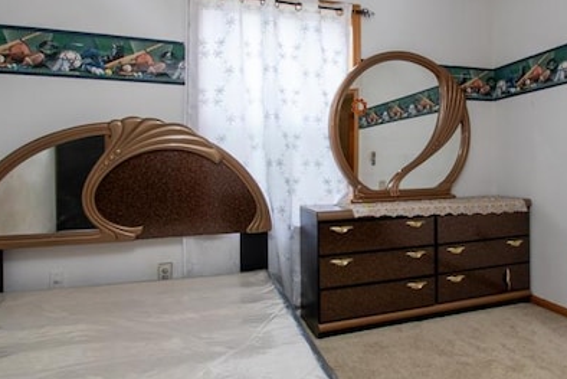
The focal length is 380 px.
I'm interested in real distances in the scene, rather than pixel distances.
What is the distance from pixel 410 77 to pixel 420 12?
0.51m

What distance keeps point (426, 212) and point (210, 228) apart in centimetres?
128

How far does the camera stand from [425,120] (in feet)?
8.62

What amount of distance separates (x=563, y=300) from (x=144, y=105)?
2.82m

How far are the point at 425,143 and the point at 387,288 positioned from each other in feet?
3.51

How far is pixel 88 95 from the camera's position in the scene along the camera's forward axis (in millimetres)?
2271

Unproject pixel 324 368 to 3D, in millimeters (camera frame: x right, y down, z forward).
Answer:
(135, 524, 1176)

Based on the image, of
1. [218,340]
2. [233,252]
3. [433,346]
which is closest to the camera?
[218,340]

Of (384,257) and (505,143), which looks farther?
(505,143)

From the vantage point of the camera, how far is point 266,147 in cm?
242

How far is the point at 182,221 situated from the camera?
225cm

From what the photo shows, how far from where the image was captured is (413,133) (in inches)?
103

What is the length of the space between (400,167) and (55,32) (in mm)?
2163

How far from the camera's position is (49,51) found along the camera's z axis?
2.22m

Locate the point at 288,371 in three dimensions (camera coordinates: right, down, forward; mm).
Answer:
(30, 522, 1176)

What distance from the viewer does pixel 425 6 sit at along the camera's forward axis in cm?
259

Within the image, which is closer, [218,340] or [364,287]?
[218,340]

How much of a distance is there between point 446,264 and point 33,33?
2.66 metres

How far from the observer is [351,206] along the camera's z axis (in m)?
2.28

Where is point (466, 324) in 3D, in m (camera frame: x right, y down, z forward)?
(1.11, 0.81, 2.20)

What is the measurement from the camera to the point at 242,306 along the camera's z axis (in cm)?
175

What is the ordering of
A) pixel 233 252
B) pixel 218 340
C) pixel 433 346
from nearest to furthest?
1. pixel 218 340
2. pixel 433 346
3. pixel 233 252

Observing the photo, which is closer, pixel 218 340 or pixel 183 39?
pixel 218 340
